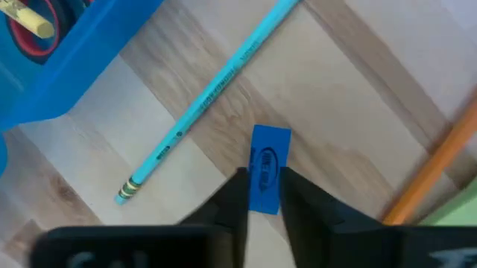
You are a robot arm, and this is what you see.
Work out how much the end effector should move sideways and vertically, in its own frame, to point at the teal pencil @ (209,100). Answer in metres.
left 0.028 metres / up 0.028 metres
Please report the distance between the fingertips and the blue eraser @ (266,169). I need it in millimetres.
16 millimetres
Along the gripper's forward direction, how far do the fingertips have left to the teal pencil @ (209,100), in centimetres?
3.6 centimetres
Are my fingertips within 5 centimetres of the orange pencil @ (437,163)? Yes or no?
no
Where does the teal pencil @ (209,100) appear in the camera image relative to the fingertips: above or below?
above
